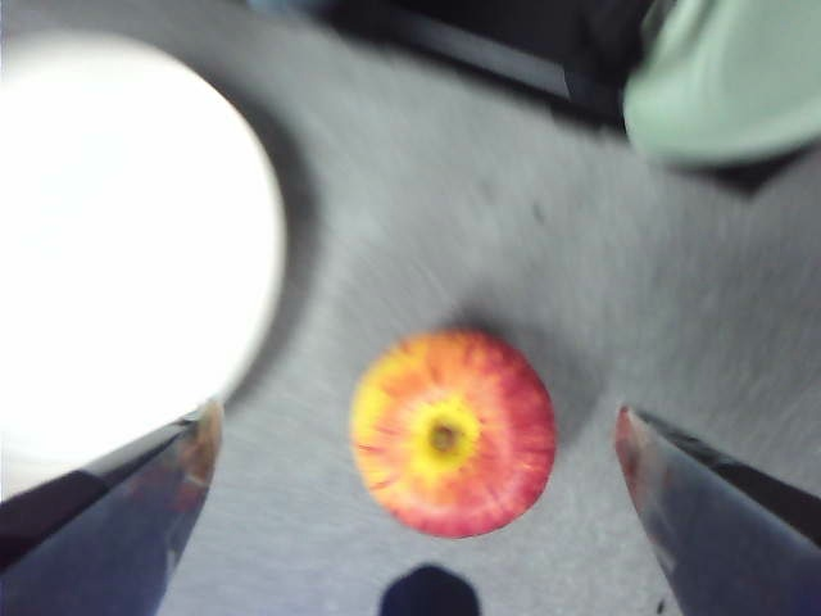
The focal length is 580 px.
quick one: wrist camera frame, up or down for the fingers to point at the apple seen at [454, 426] down
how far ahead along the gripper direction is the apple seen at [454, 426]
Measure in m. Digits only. 0.046
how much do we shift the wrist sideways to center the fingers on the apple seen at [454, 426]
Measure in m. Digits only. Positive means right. +0.011
